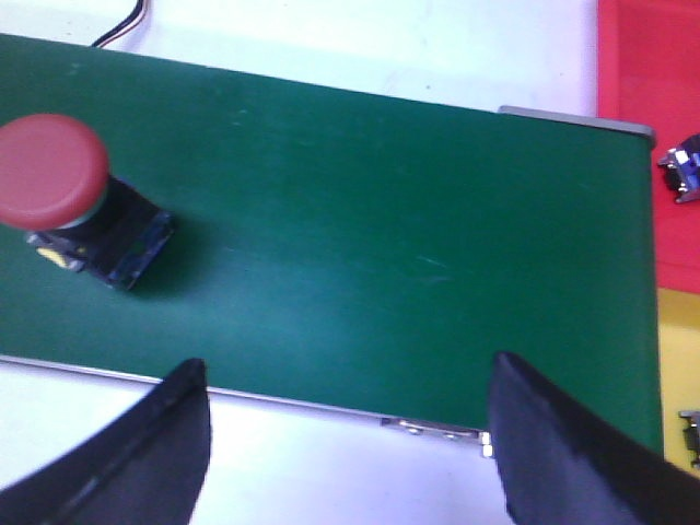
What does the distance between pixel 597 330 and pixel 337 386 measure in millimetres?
114

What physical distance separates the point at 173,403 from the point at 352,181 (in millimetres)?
169

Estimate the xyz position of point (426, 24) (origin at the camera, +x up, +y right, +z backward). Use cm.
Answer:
(15.1, 5.3, -36.4)

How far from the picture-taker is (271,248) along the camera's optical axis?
235 millimetres

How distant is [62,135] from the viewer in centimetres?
16.7

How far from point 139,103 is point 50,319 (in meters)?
0.105

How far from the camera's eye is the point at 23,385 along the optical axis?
0.280 meters

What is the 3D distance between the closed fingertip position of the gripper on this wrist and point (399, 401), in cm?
10.9

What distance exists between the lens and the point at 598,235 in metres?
0.247

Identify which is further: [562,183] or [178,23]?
[178,23]

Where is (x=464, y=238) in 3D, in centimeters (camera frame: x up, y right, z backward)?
(0.5, 5.3, -24.2)

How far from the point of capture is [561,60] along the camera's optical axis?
0.360 meters

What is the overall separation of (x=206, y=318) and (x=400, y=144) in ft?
0.390

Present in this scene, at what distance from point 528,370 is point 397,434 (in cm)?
19.2

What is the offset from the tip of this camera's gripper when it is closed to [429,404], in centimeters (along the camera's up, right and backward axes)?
(-3.1, 3.1, -10.3)

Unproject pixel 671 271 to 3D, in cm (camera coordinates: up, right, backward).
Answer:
(-1.1, 16.9, -28.3)

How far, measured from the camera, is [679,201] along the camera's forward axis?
32.3cm

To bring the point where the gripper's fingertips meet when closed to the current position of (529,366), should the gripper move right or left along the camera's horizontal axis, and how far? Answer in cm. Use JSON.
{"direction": "right", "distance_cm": 3.3}

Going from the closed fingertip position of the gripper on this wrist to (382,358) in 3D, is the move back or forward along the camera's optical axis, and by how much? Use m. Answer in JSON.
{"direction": "forward", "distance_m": 0.108}

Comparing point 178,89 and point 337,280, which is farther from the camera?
point 178,89

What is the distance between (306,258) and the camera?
23.5 cm

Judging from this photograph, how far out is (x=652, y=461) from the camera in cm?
7.4

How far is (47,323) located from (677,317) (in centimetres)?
31.5

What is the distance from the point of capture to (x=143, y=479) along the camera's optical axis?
0.080 m

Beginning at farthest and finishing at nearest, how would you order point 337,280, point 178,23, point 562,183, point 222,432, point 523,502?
point 178,23 > point 222,432 > point 562,183 > point 337,280 > point 523,502

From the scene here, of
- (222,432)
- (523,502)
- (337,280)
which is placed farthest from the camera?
(222,432)

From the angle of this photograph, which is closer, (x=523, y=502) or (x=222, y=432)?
(x=523, y=502)
